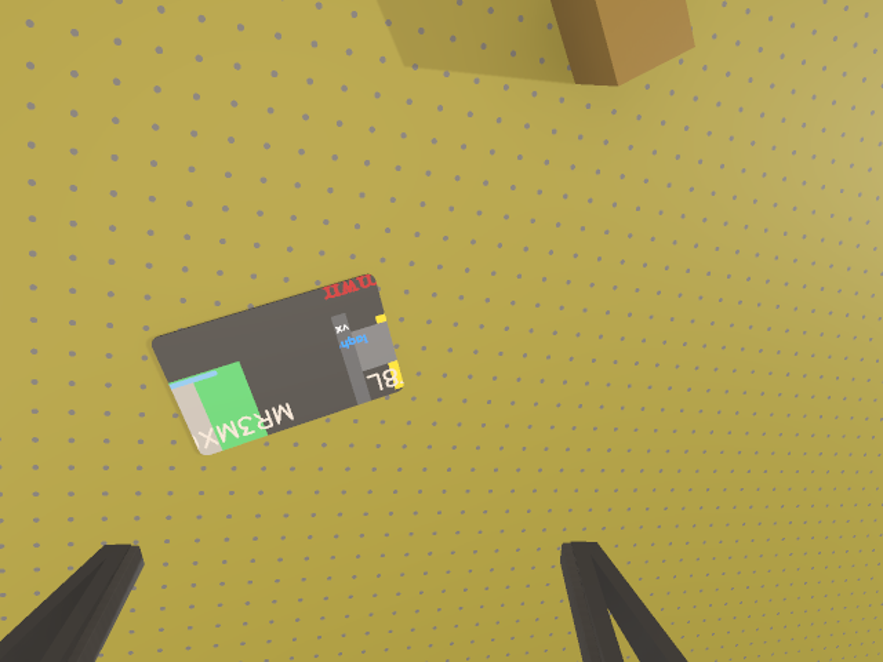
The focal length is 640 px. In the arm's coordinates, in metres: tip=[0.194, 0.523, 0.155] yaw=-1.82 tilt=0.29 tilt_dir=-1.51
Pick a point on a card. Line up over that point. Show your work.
Card: pixel (280, 363)
Where the gripper would land: (284, 272)
Error right in the picture ~ -0.005 m
Error up in the picture ~ -0.037 m
Picture right, in the arm's axes = (cos(yaw), sin(yaw)) = (cos(-1.82), sin(-1.82)) = (-0.247, -0.969)
Picture up, in the arm's axes = (-sin(yaw), cos(yaw)) = (0.969, -0.247)
Move = error right * picture right + error up * picture up = -0.005 * (-0.247, -0.969) + (-0.037) * (0.969, -0.247) = (-0.035, 0.014) m
Target = tip + move = (0.194, 0.523) + (-0.035, 0.014) = (0.159, 0.537) m
Distance to move = sqrt((-0.035)**2 + 0.014**2) = 0.038 m
Lined up before moving (within 0.02 m)? 0.038 >= 0.02, so no
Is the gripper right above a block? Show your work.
Block: pixel (621, 36)
Where the gripper would land: (284, 272)
Error right in the picture ~ 0.114 m
Error up in the picture ~ 0.080 m
Picture right, in the arm's axes = (cos(yaw), sin(yaw)) = (cos(-1.82), sin(-1.82)) = (-0.247, -0.969)
Picture up, in the arm's axes = (-sin(yaw), cos(yaw)) = (0.969, -0.247)
Move = error right * picture right + error up * picture up = 0.114 * (-0.247, -0.969) + 0.080 * (0.969, -0.247) = (0.049, -0.130) m
Target = tip + move = (0.194, 0.523) + (0.049, -0.130) = (0.243, 0.393) m
Distance to move = sqrt(0.049**2 + (-0.130)**2) = 0.139 m
Lined up (within 0.02 m)? 0.139 >= 0.02, so no
